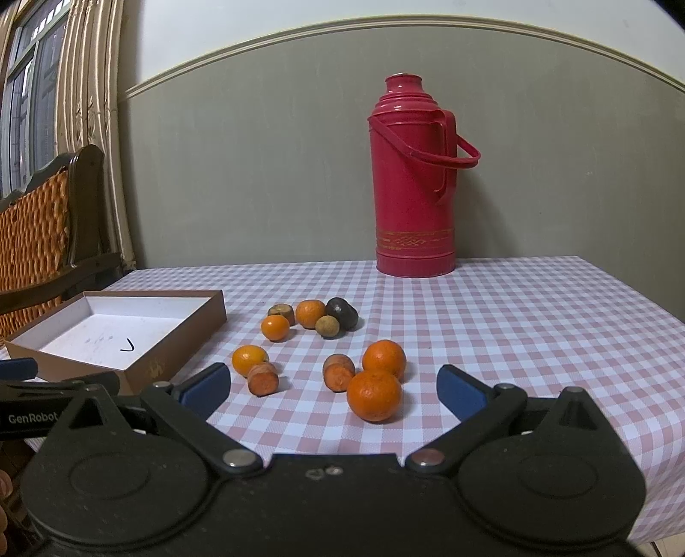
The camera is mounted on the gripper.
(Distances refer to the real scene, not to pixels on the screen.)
<question>Now find how far the spot at pixel (491, 97) is from the spot at pixel (532, 199). Answer in a sentence.</question>
<answer>The distance is about 237 mm.</answer>
<question>Now find how far the spot at pixel (164, 42) is from the spot at pixel (500, 259). Answer in a sentence.</question>
<answer>The distance is about 1066 mm.</answer>
<question>Now find how far the spot at pixel (73, 354) is from the spot at pixel (114, 175). Answer in a sentence.</question>
<answer>The distance is about 609 mm.</answer>
<question>What's the range from the camera to the spot at pixel (164, 42)? Tell me briefly.</question>
<answer>Depth: 617 mm.</answer>
<question>Which of these two is further from the camera: the spot at pixel (183, 212), the spot at pixel (500, 259)? Tell me briefly.</question>
<answer>The spot at pixel (183, 212), I'd say.</answer>
<question>Okay, the spot at pixel (73, 354) versus the spot at pixel (532, 199): which one's closer to the camera? Answer in a sentence.</question>
<answer>That would be the spot at pixel (73, 354).</answer>
<question>Depth estimate for the spot at pixel (114, 175), please. Tell me briefly.</question>
<answer>700 mm or so.</answer>
